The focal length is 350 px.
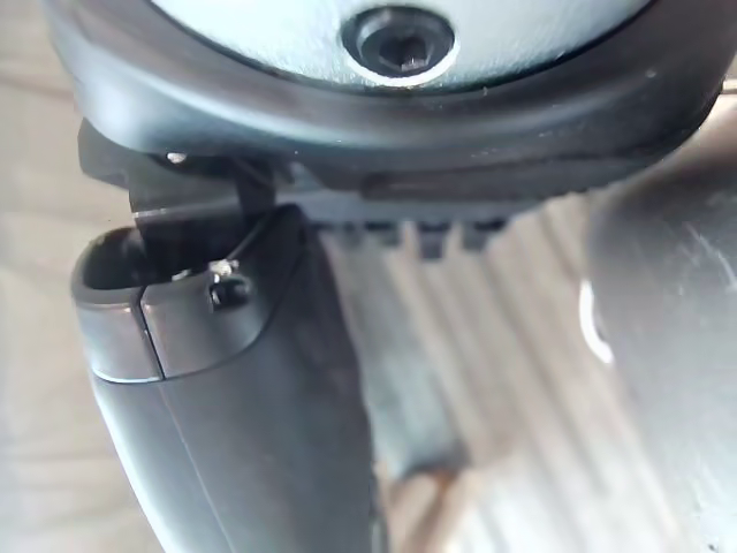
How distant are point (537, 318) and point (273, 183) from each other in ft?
2.050

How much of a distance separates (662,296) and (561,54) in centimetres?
7.5

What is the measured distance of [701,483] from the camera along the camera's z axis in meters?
0.090

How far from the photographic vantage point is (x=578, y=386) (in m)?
0.595

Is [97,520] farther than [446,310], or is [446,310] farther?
[446,310]

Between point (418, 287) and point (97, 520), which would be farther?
point (418, 287)

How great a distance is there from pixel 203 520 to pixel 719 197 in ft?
0.515

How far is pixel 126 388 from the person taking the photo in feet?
0.196

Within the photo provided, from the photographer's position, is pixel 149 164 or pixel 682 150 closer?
pixel 149 164

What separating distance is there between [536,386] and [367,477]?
64.5 centimetres

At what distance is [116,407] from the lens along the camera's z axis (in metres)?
0.061

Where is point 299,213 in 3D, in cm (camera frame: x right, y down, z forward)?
(-1.4, -1.3, 6.6)

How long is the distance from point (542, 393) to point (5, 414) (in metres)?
0.705

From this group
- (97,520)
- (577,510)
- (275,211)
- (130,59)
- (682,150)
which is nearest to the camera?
(130,59)

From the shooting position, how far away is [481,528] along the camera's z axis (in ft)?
2.482

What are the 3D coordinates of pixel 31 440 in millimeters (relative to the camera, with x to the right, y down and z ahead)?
(-283, 132, 280)

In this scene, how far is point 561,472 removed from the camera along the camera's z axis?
2.105ft

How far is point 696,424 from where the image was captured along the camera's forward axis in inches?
3.39

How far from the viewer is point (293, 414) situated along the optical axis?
0.064 m

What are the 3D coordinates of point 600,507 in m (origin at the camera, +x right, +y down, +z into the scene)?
(0.404, 0.406, 0.619)

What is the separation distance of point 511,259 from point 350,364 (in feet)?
1.918

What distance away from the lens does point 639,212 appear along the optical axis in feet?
0.408

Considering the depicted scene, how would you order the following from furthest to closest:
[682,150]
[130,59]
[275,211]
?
[682,150]
[275,211]
[130,59]
